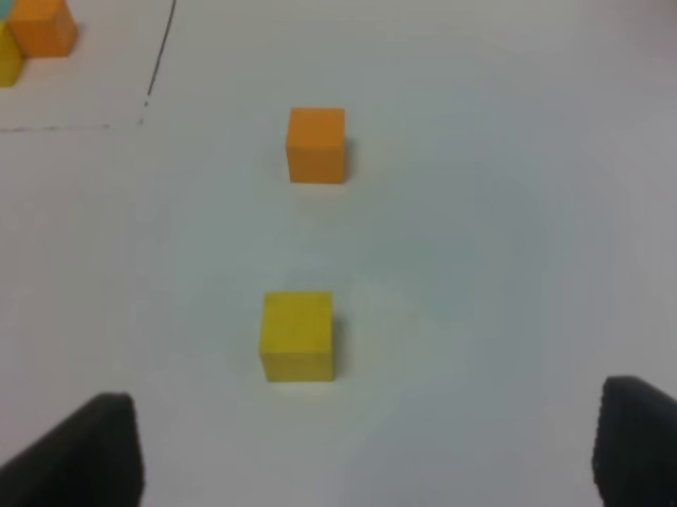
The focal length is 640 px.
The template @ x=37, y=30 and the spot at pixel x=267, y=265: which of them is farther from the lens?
template @ x=37, y=30
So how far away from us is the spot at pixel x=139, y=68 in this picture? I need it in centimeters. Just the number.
54
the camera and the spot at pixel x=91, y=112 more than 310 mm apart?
yes
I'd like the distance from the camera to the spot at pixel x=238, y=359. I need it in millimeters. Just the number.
381
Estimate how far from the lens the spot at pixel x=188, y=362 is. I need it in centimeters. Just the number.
38
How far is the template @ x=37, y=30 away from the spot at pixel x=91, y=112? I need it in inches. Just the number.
3
